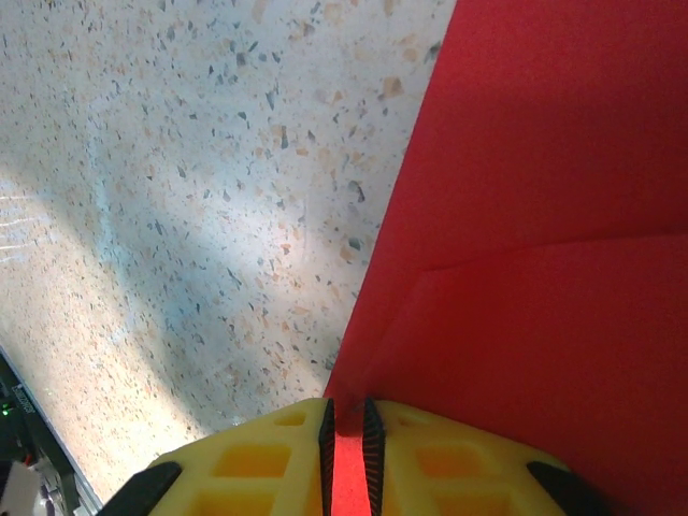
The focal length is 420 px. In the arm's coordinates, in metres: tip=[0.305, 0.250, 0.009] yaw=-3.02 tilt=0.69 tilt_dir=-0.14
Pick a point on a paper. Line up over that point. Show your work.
Paper: at (538, 215)
Where the gripper would land: (354, 416)
Error right in the picture ≈ 0.033 m
Error up in the picture ≈ 0.048 m
Picture right, in the arm's axes = (cos(yaw), sin(yaw)) = (cos(-3.02), sin(-3.02)) = (-0.993, -0.121)
Picture up, in the arm's axes = (-sin(yaw), cos(yaw)) = (0.121, -0.993)
Move = error right × picture right + error up × picture up = 0.033 × (-0.993, -0.121) + 0.048 × (0.121, -0.993) = (-0.027, -0.052) m
Goal = tip + move = (0.305, 0.250) + (-0.027, -0.052) = (0.278, 0.198) m
Length of the move = √((-0.027)² + (-0.052)²) = 0.059 m
Lined up before the move (within 0.02 m)? 0.059 ≥ 0.02, so no
